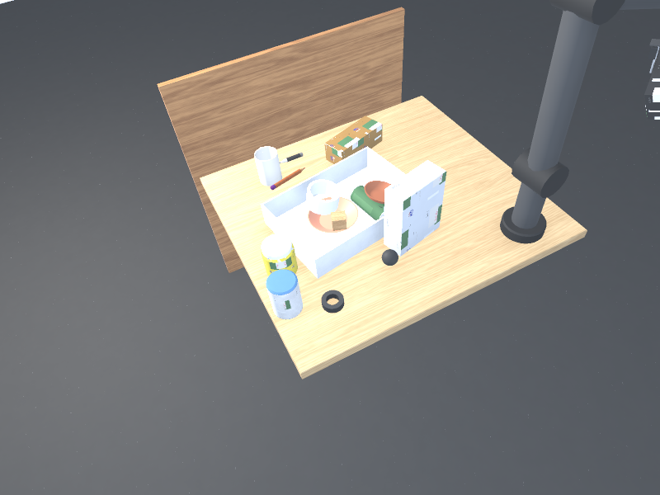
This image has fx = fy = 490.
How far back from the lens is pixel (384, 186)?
1.38 m
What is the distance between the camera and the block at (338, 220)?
1.29 m
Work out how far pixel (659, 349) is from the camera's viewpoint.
1.76 m
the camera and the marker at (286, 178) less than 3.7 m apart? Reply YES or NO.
YES
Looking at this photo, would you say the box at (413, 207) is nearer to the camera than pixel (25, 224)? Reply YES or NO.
YES
